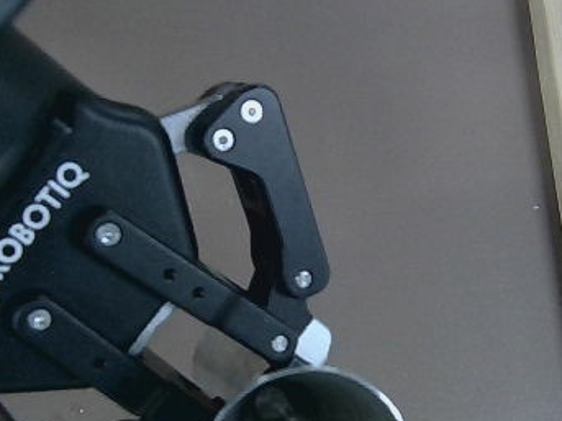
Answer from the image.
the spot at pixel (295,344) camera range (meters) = 0.213
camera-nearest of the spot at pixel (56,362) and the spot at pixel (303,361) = spot at pixel (56,362)
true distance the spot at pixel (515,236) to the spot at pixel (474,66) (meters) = 0.098
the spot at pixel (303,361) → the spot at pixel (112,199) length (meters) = 0.072
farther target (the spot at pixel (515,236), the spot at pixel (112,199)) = spot at pixel (515,236)
